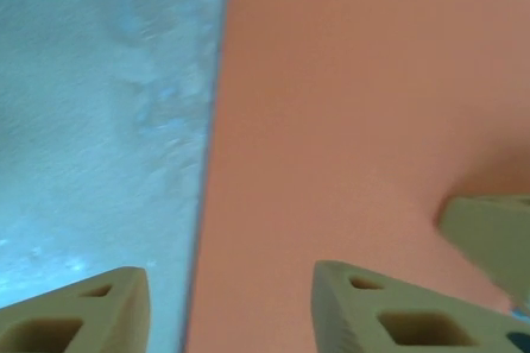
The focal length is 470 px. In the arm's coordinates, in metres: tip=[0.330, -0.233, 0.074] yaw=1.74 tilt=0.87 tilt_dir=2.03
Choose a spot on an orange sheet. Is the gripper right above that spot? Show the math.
Orange sheet: pixel (391, 81)
Going straight down, the gripper lands at: (74, 203)
Error right in the picture ≈ 0.099 m
Error up in the picture ≈ 0.028 m
Picture right, in the arm's axes = (cos(yaw), sin(yaw)) = (cos(1.74), sin(1.74)) = (-0.168, 0.986)
Picture up, in the arm's axes = (-sin(yaw), cos(yaw)) = (-0.986, -0.168)
Move = error right × picture right + error up × picture up = 0.099 × (-0.168, 0.986) + 0.028 × (-0.986, -0.168) = (-0.044, 0.093) m
Goal = tip + move = (0.330, -0.233) + (-0.044, 0.093) = (0.286, -0.140) m
Length of the move = √((-0.044)² + 0.093²) = 0.103 m
Lined up (within 0.02 m)? 0.103 ≥ 0.02, so no
